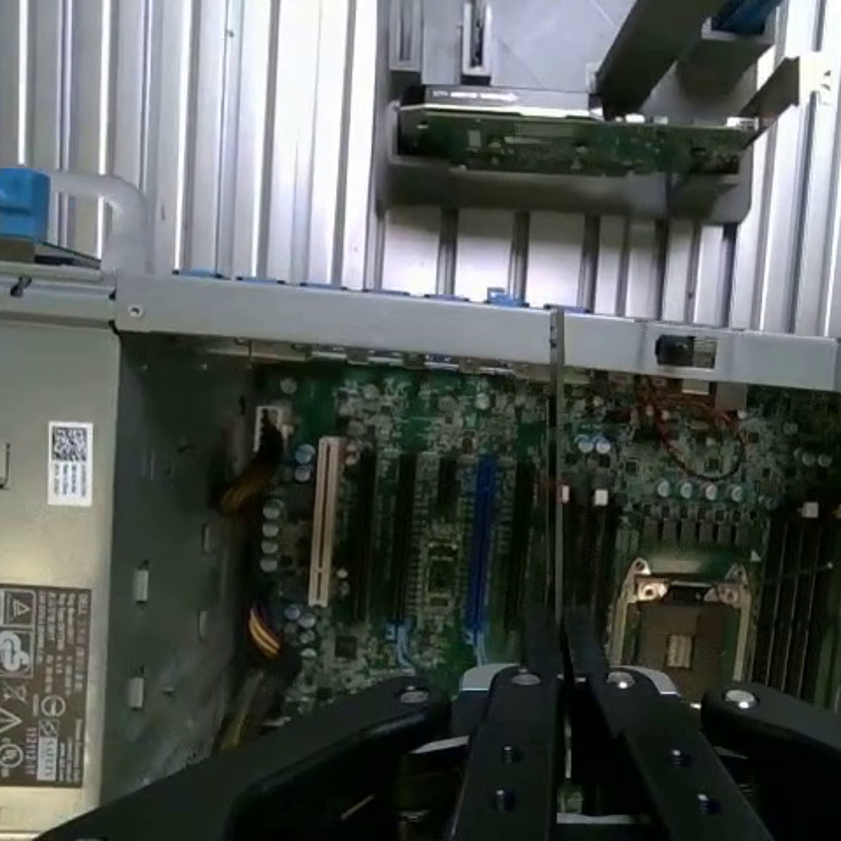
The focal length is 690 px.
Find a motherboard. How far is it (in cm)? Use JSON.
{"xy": [402, 544], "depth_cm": 35.7}
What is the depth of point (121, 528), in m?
0.216
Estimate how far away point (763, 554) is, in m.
0.381
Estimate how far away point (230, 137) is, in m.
0.358
